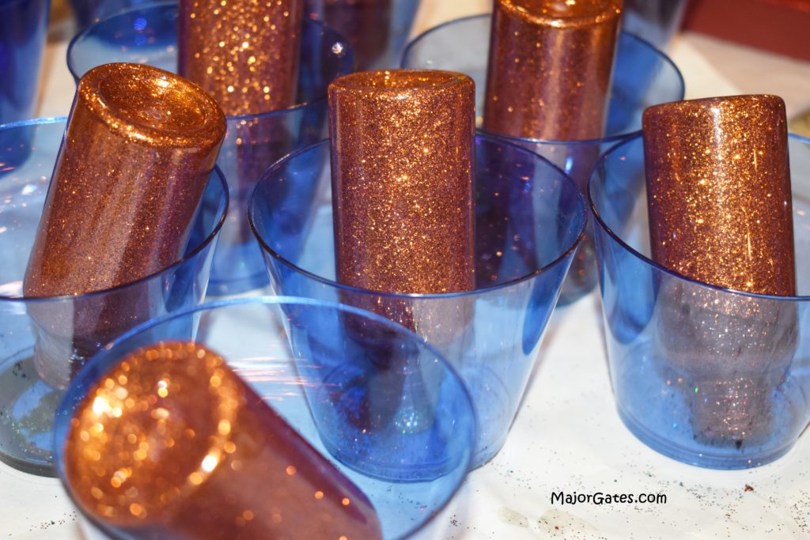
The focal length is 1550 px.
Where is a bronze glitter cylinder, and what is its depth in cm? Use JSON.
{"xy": [723, 251], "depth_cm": 42.5}
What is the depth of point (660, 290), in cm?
41.4
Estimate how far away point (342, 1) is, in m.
0.56
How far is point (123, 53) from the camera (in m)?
0.49
